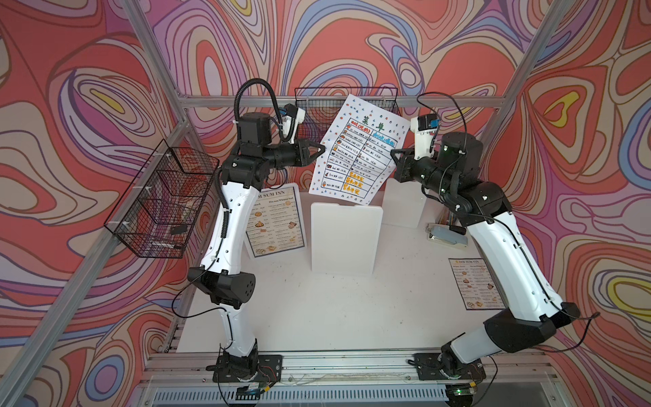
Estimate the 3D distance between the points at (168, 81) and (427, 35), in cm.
86.0
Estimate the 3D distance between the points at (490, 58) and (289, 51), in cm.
66.2
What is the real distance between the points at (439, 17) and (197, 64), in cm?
78.1
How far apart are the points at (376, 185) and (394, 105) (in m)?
0.373
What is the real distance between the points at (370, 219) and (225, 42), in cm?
72.5
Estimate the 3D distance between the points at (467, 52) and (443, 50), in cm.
8.2
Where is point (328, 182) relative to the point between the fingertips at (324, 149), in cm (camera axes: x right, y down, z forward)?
1.0, 8.4, 4.8
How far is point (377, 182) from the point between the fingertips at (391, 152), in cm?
10.1
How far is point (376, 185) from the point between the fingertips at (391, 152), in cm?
11.4
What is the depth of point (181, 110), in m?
0.908
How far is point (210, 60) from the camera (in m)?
0.822
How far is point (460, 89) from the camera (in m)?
0.907
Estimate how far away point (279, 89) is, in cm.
90.2
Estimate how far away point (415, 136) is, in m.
0.539
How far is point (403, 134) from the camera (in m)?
0.601
